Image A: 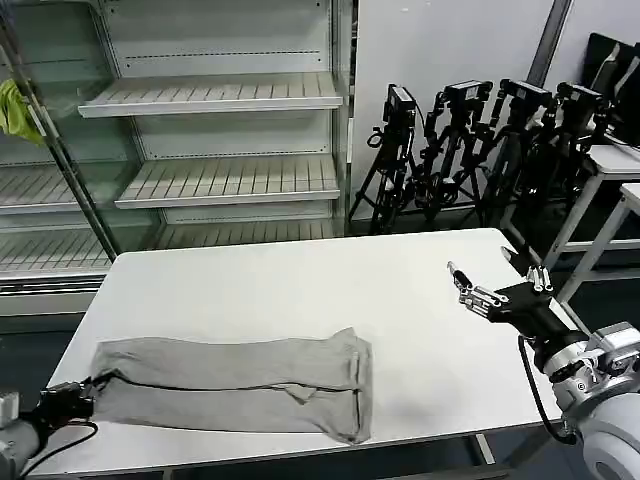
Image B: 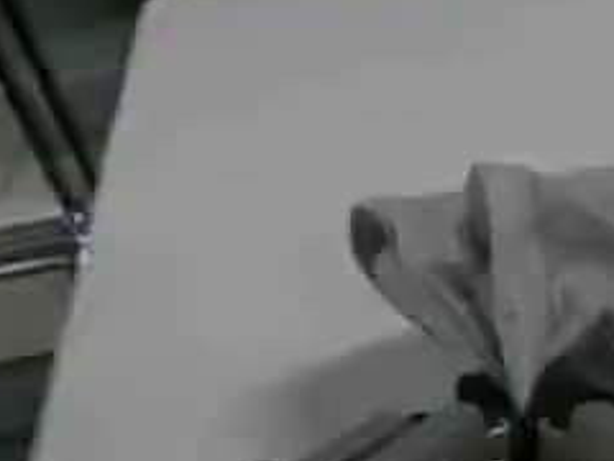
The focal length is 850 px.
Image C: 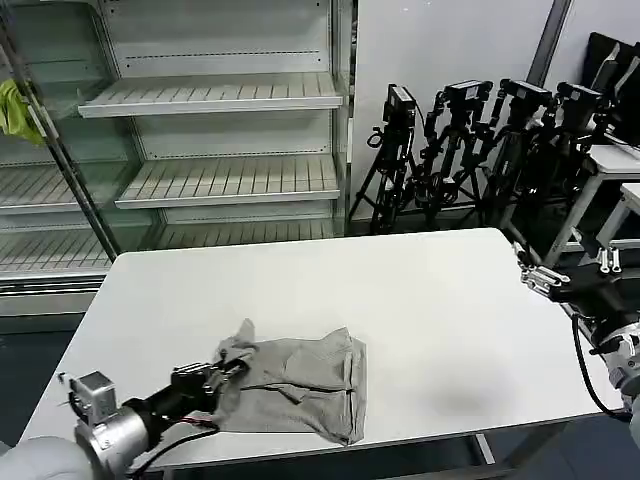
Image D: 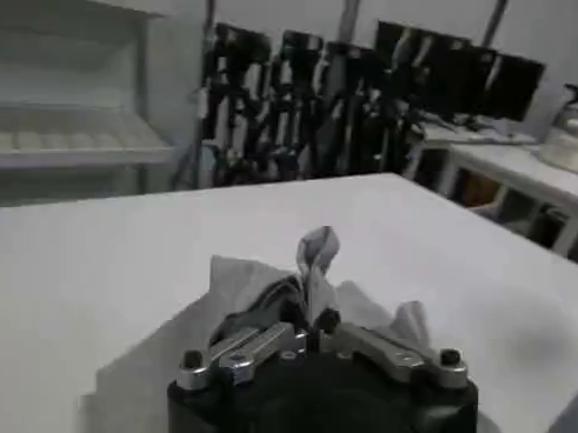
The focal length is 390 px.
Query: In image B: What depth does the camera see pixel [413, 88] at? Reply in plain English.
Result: Somewhere near 0.461 m.
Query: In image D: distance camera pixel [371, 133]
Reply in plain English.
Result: 1.668 m from the camera.
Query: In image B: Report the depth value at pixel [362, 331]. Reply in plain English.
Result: I'd say 0.336 m.
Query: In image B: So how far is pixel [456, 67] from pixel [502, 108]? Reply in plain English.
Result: 0.052 m or so.
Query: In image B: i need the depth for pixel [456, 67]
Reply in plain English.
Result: Somewhere near 0.467 m.
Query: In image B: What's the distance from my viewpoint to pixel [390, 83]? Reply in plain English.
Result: Looks like 0.470 m.
